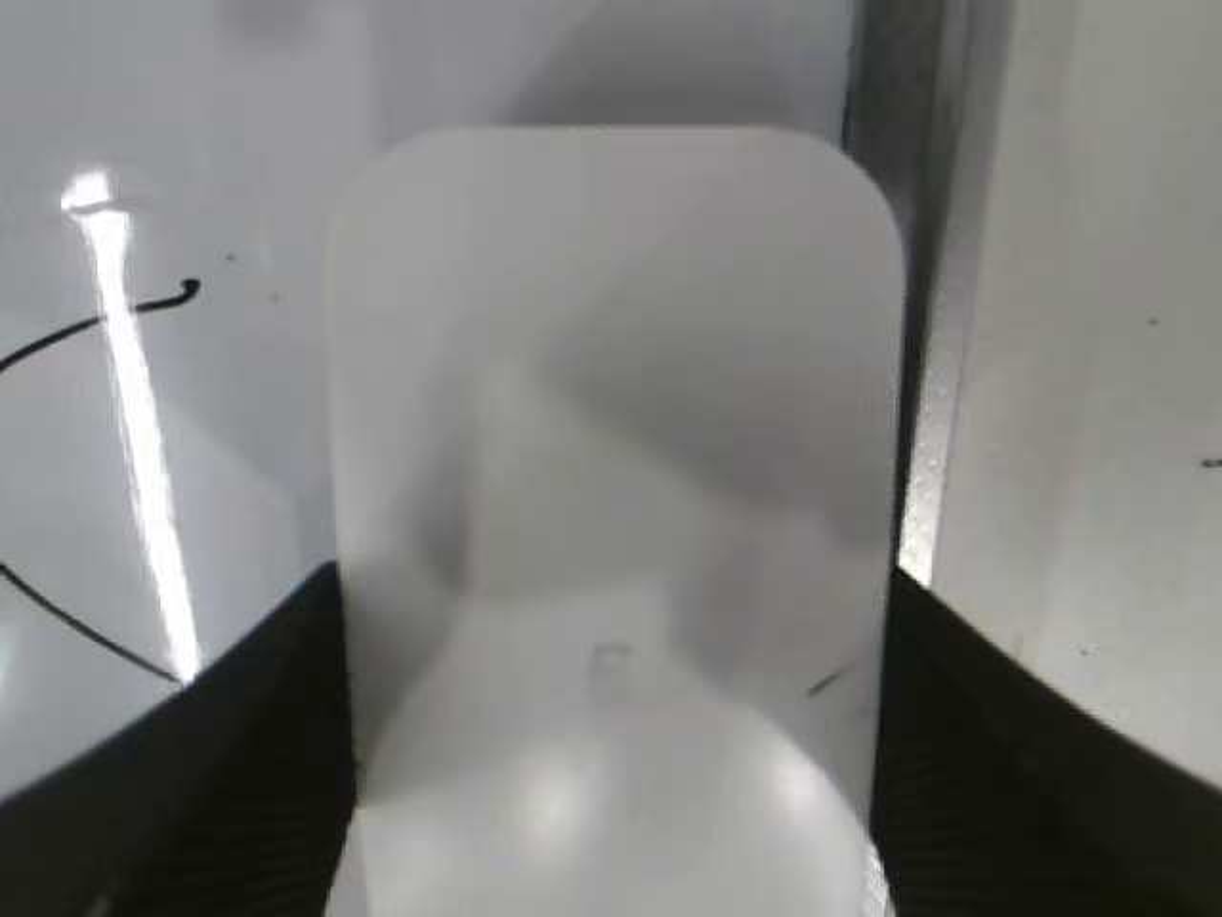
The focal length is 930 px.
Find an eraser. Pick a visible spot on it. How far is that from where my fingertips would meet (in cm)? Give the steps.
Where the fingertips would meet: at (606, 620), depth ≈ 12.1 cm
Eraser: at (611, 516), depth ≈ 10.2 cm
Ahead = object depth - fingertip depth = 10.2 - 12.1 = -1.9 cm
Right of the fingertips ≈ 0.1 cm
Down from the fingertips ≈ -1.5 cm
Total distance = √(ahead² + right² + down²) = √((-1.9)² + 0.1² + (-1.5)²) = 2.4 cm
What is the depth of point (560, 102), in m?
0.118
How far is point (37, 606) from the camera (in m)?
0.155
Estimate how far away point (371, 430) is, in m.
0.101
